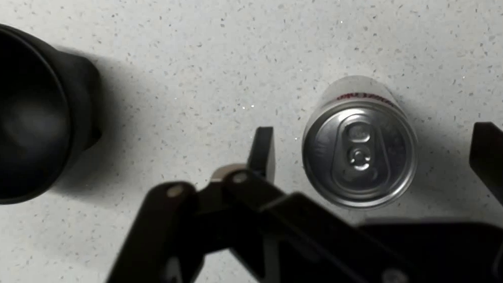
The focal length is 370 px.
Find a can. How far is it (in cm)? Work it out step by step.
Pixel: (359, 140)
Edge pixels: (302, 142), (416, 142)
Span in the image = 416 - 302 = 114 px
True span: about 5.3 cm
Distance = focal length * true span / span in the image = 370 * 5.3 / 114 = 17.2 cm
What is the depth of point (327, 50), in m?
0.27
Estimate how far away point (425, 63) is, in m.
0.27
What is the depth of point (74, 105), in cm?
23.8
